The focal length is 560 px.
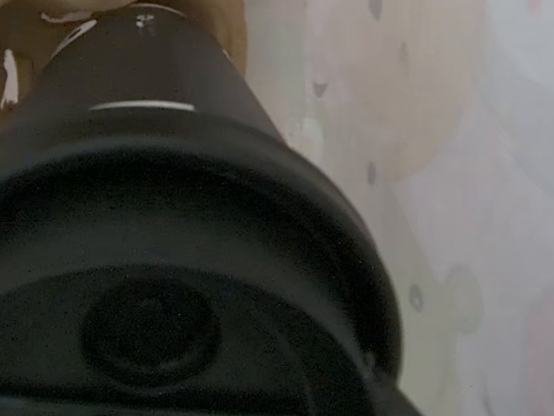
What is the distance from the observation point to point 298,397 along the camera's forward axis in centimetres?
7.5

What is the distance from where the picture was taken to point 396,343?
8.7 centimetres

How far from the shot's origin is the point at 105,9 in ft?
0.402

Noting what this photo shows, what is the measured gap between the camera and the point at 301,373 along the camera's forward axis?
2.88 inches
